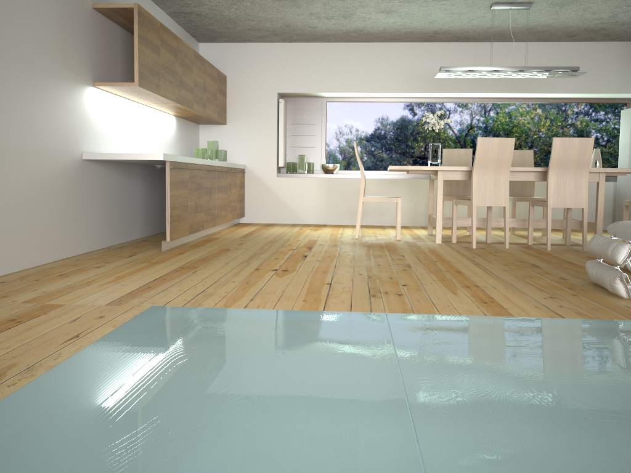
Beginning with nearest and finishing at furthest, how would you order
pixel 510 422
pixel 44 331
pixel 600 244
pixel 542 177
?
pixel 510 422 < pixel 44 331 < pixel 600 244 < pixel 542 177

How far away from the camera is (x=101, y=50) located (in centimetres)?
459

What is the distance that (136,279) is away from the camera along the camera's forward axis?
3.26 m

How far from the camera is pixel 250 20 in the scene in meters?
6.36

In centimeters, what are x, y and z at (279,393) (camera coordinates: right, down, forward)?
(-10, 49, 156)

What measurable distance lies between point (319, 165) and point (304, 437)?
6650mm

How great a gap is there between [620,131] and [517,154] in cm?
143

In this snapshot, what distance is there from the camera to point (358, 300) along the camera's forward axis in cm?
277

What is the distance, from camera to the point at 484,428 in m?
1.36

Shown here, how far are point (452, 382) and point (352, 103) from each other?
649 cm

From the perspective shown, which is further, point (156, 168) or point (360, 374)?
point (156, 168)

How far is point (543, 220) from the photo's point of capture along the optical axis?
5704 mm

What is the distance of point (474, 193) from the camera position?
5.03m

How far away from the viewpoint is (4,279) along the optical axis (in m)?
3.20

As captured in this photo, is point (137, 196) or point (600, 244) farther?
point (137, 196)

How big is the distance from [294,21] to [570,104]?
4.04m

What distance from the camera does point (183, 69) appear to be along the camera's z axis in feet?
18.3

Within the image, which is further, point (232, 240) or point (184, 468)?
point (232, 240)

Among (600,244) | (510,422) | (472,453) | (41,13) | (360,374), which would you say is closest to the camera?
(472,453)

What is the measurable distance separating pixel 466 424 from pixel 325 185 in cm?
617

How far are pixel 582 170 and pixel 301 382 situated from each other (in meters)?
4.19

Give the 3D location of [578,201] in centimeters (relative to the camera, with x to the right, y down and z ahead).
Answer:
(238, -17, 494)

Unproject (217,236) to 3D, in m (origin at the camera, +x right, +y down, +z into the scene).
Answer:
(-1.03, 0.18, 5.73)
